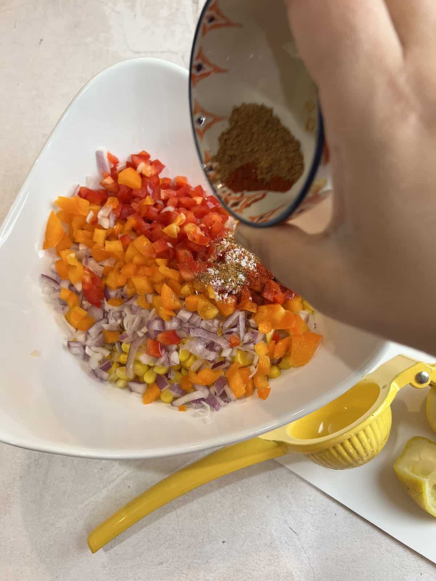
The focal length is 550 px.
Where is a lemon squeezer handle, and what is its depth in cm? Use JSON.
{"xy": [185, 484], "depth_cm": 33.8}
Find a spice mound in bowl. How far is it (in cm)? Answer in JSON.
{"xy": [257, 151], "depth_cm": 22.7}
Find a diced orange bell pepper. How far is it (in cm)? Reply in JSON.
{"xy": [53, 232], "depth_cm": 33.6}
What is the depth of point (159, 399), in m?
0.330
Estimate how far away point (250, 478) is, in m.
0.364
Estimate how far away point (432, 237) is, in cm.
17.7
